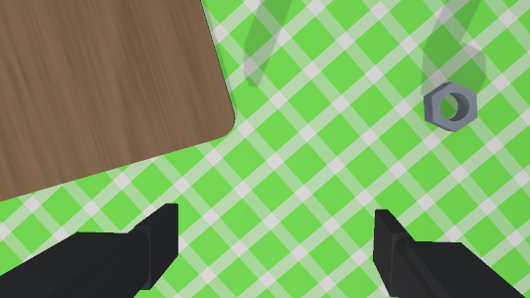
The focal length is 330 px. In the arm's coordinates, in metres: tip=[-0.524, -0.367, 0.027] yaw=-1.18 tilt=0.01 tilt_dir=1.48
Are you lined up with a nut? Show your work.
Nut: at (463, 103)
Going straight down, the gripper lands at: (282, 203)
Gap right in the image ≈ 0.107 m
Gap up in the image ≈ 0.066 m
Image right, in the arm's axes = (cos(yaw), sin(yaw)) = (cos(-1.18), sin(-1.18)) = (0.381, -0.925)
Image up, in the arm's axes = (-sin(yaw), cos(yaw)) = (0.925, 0.381)
Move = gap right × image right + gap up × image up = 0.107 × (0.381, -0.925) + 0.066 × (0.925, 0.381) = (0.102, -0.074) m
New position = tip + move = (-0.524, -0.367) + (0.102, -0.074) = (-0.422, -0.441) m
Length of the move = √(0.102² + (-0.074)²) = 0.126 m
Lined up (within 0.02 m)? 0.126 ≥ 0.02, so no
